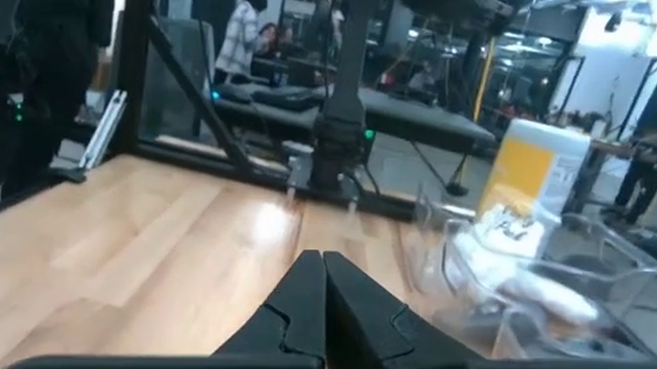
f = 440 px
Please report the distance between the lens and the spot at column 403, row 290. Close to 53.3cm.
Depth estimate for the spot at column 349, row 71, please. Maybe 72.9cm.
I'm wondering how far the spot at column 86, row 174 is from the spot at column 573, row 350. Around 63.8cm, point to point.
Does the spot at column 86, row 174 lie farther from the camera than the spot at column 644, row 281? yes
What's the z-distance of the spot at column 573, row 350 from the camera? The depth is 42.6cm.
In the actual world, the spot at column 311, row 235 is how far from the spot at column 403, row 290? About 15.2cm apart.
How far does the camera sit from the spot at column 250, row 285? The camera is 45.1cm from the spot at column 250, row 285.
From where this photo was taken, how far away is the spot at column 311, row 235? It's 61.6cm away.
